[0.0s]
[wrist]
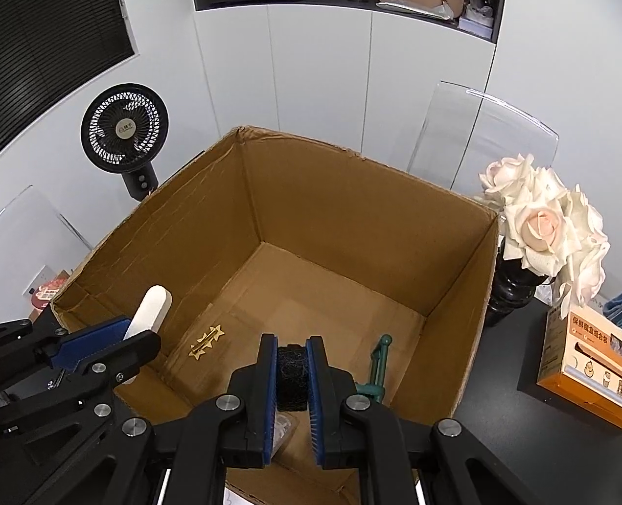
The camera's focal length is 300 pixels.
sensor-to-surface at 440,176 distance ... 116.0 cm.
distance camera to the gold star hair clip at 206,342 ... 37.3 cm.
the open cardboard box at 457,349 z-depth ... 19.6 cm.
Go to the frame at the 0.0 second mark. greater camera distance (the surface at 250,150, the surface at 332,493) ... The surface at 250,150.
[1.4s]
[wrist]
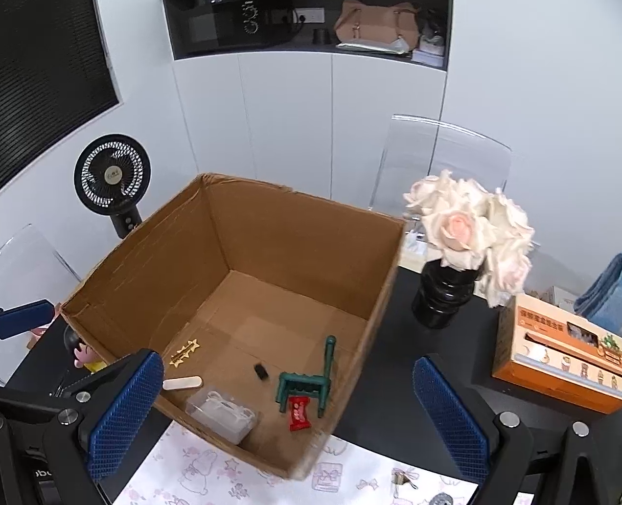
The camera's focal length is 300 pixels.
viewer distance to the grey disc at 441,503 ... 27.3 cm.
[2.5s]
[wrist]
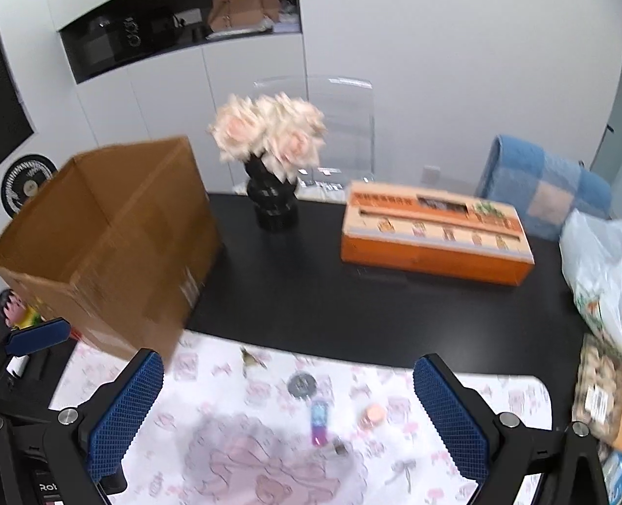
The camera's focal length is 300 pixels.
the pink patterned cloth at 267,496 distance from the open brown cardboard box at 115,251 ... 33.4 cm.
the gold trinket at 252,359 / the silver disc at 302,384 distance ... 8.0 cm.
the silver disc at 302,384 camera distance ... 37.0 cm.
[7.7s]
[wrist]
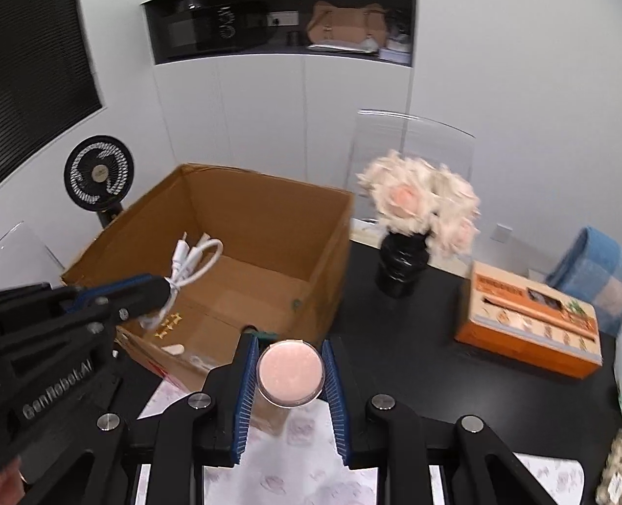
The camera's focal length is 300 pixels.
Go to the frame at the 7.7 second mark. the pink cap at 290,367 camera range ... 8.9 cm.
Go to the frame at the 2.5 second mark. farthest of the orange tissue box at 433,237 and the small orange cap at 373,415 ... The orange tissue box.
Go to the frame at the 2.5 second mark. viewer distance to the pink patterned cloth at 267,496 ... 27.1 cm.
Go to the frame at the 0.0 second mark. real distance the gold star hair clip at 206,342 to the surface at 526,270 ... 42.4 cm.
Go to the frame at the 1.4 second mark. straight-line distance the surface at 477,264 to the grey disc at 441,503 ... 32.7 cm.
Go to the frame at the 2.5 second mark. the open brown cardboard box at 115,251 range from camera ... 26.9 cm.
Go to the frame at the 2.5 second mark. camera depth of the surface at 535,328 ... 39.8 cm.
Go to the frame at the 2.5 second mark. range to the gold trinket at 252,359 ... 39.6 cm.
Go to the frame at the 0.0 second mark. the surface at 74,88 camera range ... 74.7 cm.
